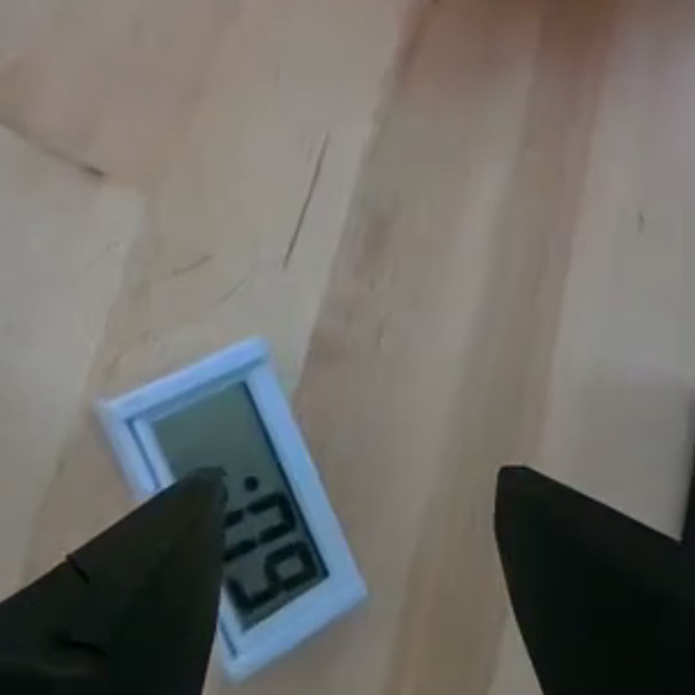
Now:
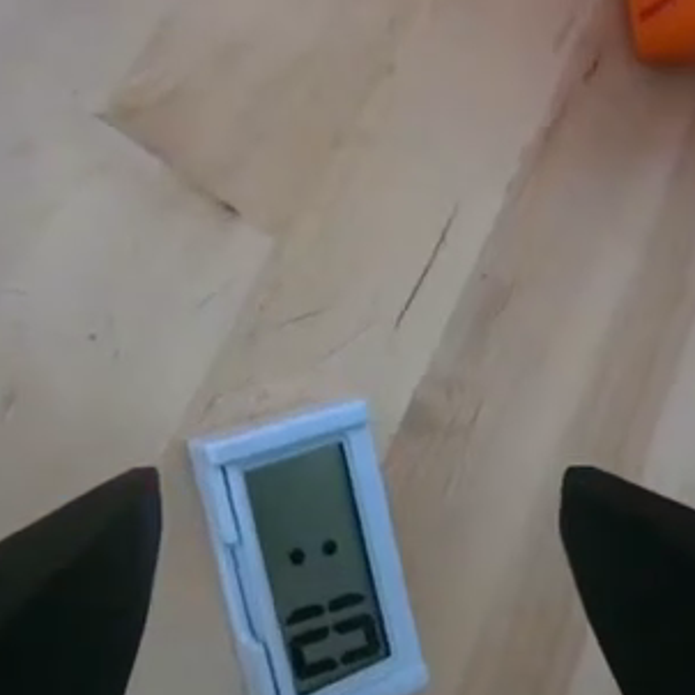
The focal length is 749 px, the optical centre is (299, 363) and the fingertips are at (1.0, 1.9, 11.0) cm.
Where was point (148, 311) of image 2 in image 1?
[31, 284]
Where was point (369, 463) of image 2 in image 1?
[275, 397]
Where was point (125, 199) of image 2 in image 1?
out of view
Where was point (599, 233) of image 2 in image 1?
[470, 145]
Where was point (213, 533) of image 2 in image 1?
[130, 483]
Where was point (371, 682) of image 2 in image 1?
[313, 604]
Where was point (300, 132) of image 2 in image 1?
[153, 87]
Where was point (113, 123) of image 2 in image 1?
out of view
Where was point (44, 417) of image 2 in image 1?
out of view
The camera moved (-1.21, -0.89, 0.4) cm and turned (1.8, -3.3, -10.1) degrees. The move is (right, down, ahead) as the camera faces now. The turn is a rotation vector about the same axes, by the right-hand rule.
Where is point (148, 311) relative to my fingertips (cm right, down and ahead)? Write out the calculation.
In image 1: (31, 284)
Lens distortion: small
Corrected for the turn = (31, 284) rotated by (-1.8, 3.3, 10.1) degrees = (95, 268)
Disparity in x = 95 − 148 = -53 px
Pixels from centre = 95 − 299 = -204 px
Depth = (focal length × move right − pixels from centre × move ahead) ÷ disparity = (749 × (-1.21) − (-204) × 0.4) ÷ (-53) = (-906.29 − (-81.6)) ÷ (-53) = -824.69 ÷ (-53) = 15.6 cm
Right of the camera = (x − centre x) × depth ÷ focal length = (148 − 299) × 15.6 ÷ 749 = -3.1 cm
Down from the camera = (y − centre y) × depth ÷ focal length = (311 − 363) × 15.6 ÷ 749 = -1.1 cm
Offset = (right, down, depth) − fingertips = (-3.1, -1.1, 15.6) − (1.0, 1.9, 11.0) = (-4.1, -3.0, 4.6) cm
Is that point where the fingertips would close? no
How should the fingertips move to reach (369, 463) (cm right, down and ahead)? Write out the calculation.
In image 1: (275, 397)
Lens distortion: small
Corrected for the turn = (275, 397) rotated by (-1.8, 3.3, 10.1) degrees = (310, 420)
Disparity in x = 310 − 369 = -59 px
Pixels from centre = 310 − 299 = 11 px
Depth = (focal length × move right − pixels from centre × move ahead) ÷ disparity = (749 × (-1.21) − 11 × 0.4) ÷ (-59) = (-906.29 − 4.4) ÷ (-59) = -910.69 ÷ (-59) = 15.4 cm
Right of the camera = (x − centre x) × depth ÷ focal length = (369 − 299) × 15.4 ÷ 749 = 1.4 cm
Down from the camera = (y − centre y) × depth ÷ focal length = (463 − 363) × 15.4 ÷ 749 = 2.1 cm
Offset = (right, down, depth) − fingertips = (1.4, 2.1, 15.4) − (1.0, 1.9, 11.0) = (0.4, 0.2, 4.4) cm
Is that point where the fingertips would close? no
